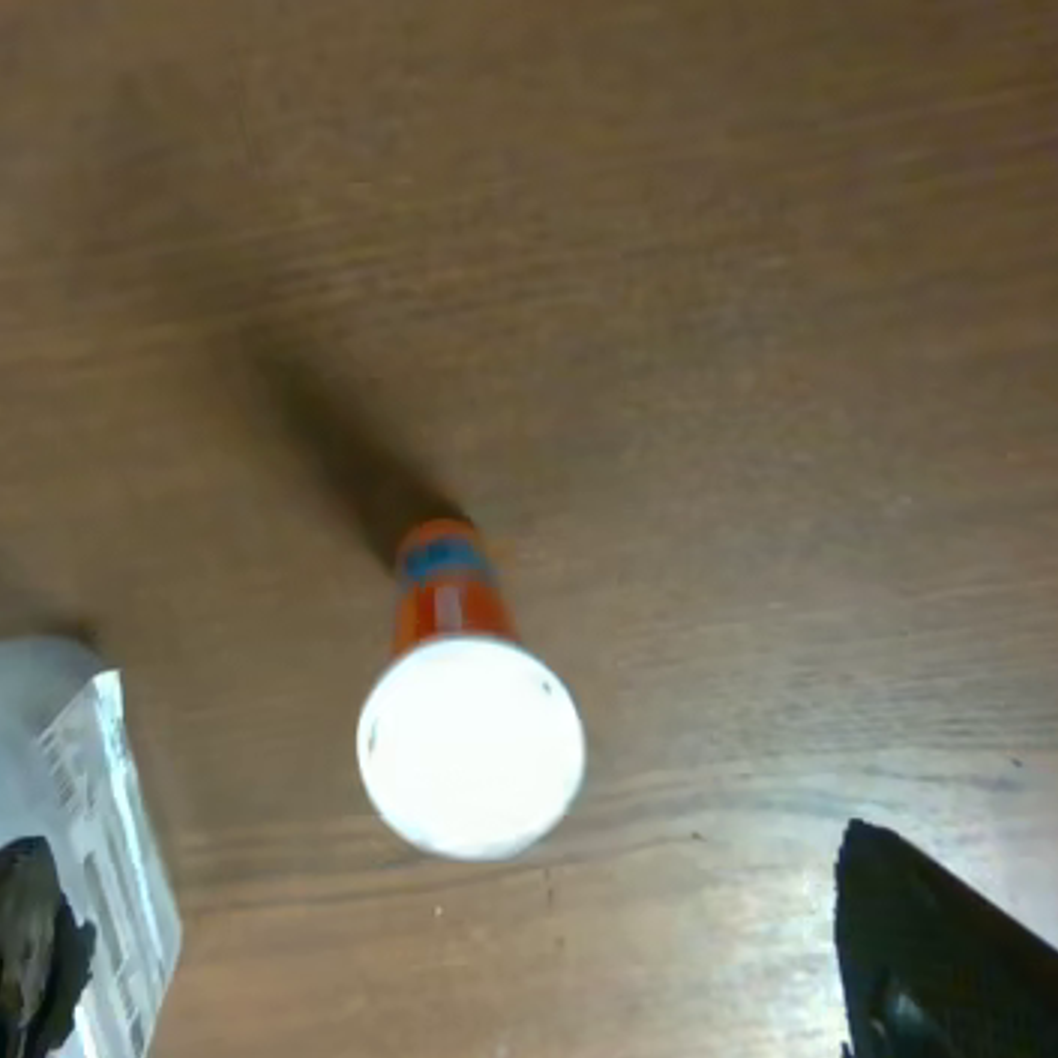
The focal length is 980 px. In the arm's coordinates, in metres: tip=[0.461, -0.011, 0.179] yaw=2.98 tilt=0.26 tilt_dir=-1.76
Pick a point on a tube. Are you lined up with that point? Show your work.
Tube: at (472, 735)
Going straight down, the gripper lands at: (409, 711)
Error right in the picture ≈ 0.009 m
Error up in the picture ≈ -0.005 m
Picture right, in the arm's axes = (cos(yaw), sin(yaw)) = (cos(2.98), sin(2.98)) = (-0.987, 0.161)
Picture up, in the arm's axes = (-sin(yaw), cos(yaw)) = (-0.161, -0.987)
Move = error right × picture right + error up × picture up = 0.009 × (-0.987, 0.161) + (-0.005) × (-0.161, -0.987) = (-0.008, 0.006) m
Target = tip + move = (0.461, -0.011) + (-0.008, 0.006) = (0.453, -0.005) m
Distance to move = √((-0.008)² + 0.006²) = 0.010 m
Lined up (within 0.02 m)? 0.010 < 0.02, so yes
